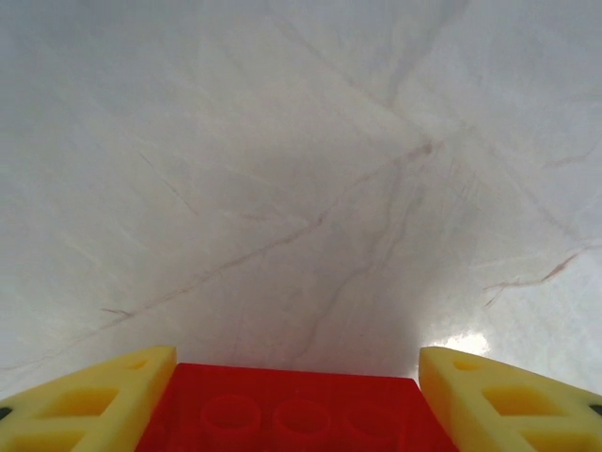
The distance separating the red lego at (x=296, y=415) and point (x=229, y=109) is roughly 77 mm.
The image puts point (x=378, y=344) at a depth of 108 mm.
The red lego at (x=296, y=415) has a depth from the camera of 79 mm.
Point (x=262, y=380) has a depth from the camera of 91 mm.
